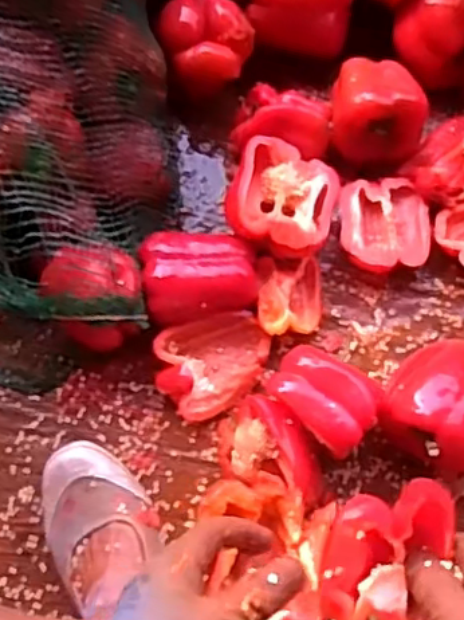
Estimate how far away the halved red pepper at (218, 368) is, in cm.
67.8
